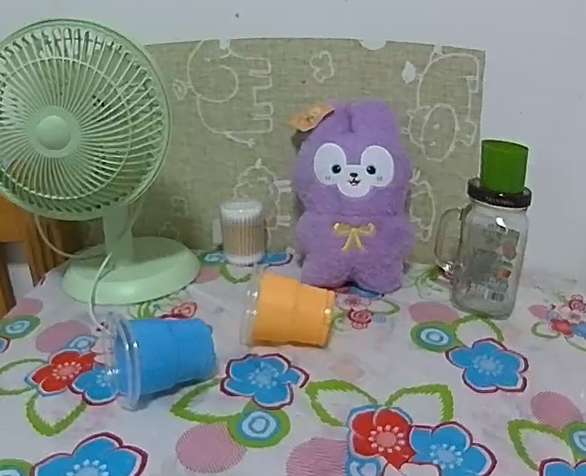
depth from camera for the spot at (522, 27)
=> It's 59.7 cm away.
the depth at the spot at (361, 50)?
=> Roughly 63.4 cm from the viewpoint.
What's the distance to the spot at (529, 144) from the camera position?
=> Somewhere near 64.7 cm.
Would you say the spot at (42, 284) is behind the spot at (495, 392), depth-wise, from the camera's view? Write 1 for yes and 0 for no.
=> 1
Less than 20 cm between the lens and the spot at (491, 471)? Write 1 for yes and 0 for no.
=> 0
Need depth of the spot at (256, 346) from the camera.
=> Approximately 51.2 cm.
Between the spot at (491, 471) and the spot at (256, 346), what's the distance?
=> roughly 25.5 cm
